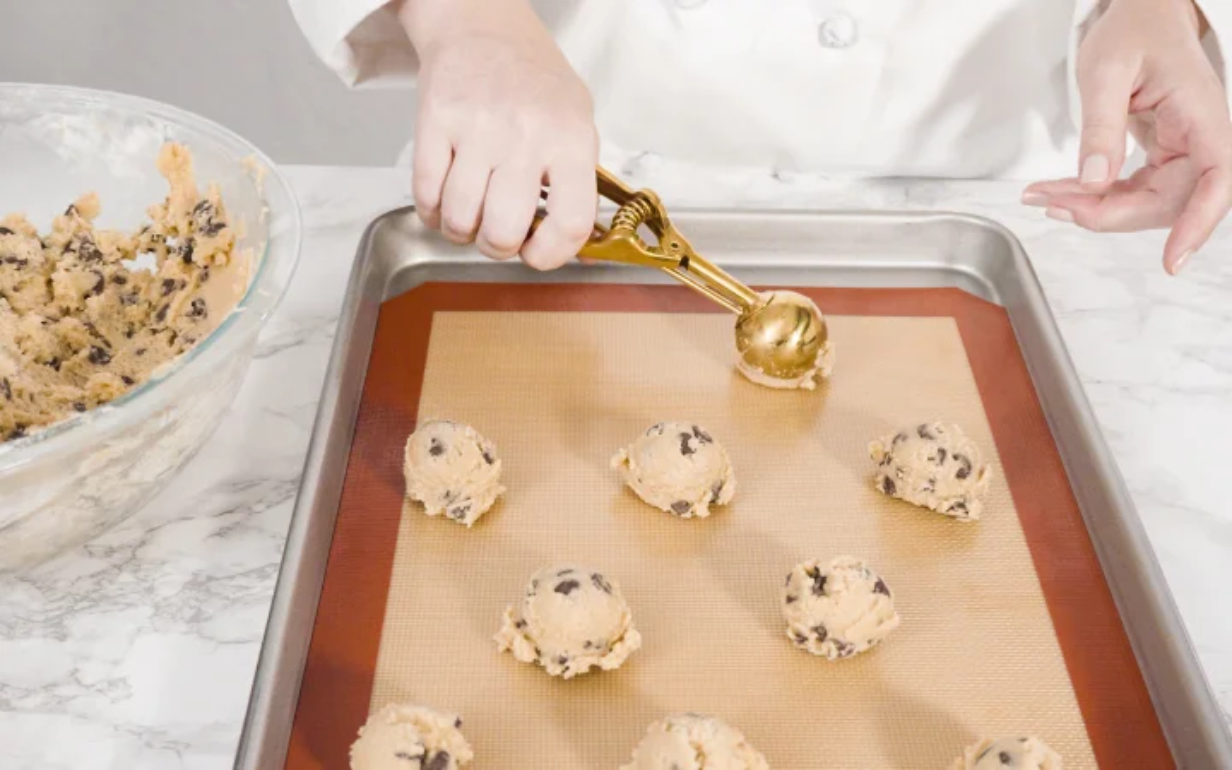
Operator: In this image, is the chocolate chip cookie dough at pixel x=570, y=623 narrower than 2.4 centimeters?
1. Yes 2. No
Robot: 2
